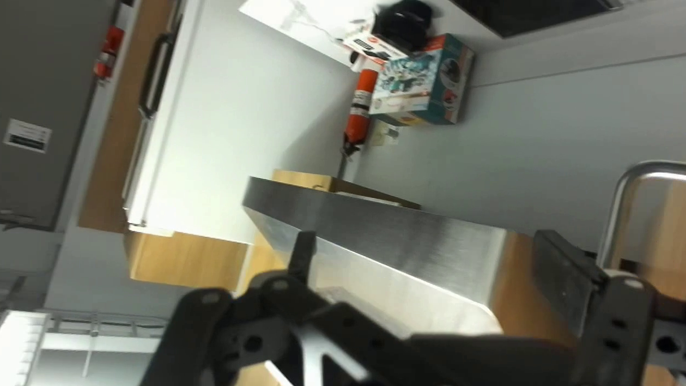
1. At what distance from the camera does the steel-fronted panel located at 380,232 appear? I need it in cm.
In this image, the depth of the steel-fronted panel located at 380,232 is roughly 51.8 cm.
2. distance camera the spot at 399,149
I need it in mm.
From where the picture was taken, the spot at 399,149 is about 1519 mm away.
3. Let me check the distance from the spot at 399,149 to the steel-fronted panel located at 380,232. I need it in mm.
The 3D distance between the spot at 399,149 and the steel-fronted panel located at 380,232 comes to 1037 mm.
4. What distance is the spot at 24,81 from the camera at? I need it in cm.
In this image, the depth of the spot at 24,81 is roughly 312.7 cm.
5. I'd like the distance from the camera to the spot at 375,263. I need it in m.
Along the camera's viewing axis, the spot at 375,263 is 0.515 m out.
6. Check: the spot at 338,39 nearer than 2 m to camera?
Yes
